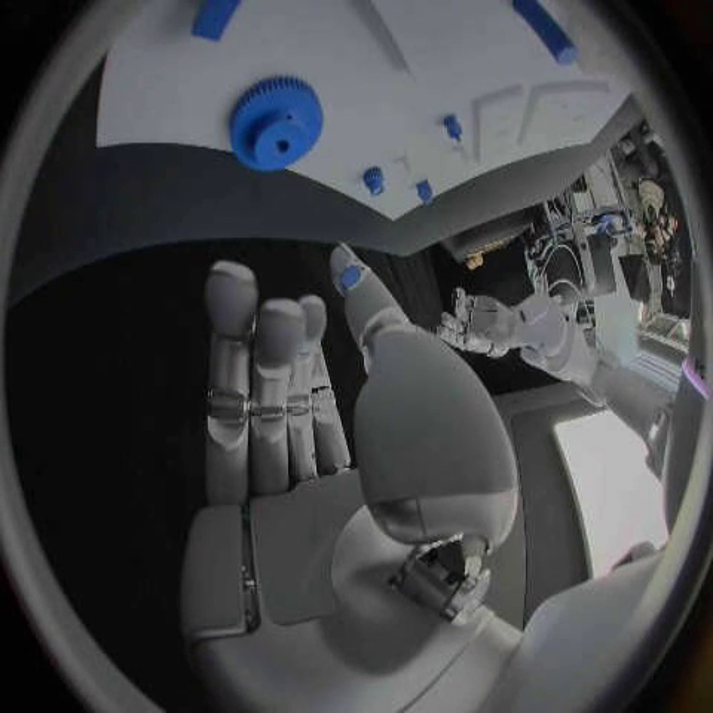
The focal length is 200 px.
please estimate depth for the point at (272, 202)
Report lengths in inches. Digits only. 7.3
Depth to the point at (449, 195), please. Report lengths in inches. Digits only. 11.9
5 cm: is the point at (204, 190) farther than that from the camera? Yes
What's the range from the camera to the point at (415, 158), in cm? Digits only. 17.6
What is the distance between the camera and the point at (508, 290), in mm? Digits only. 2143
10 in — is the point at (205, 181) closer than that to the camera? Yes
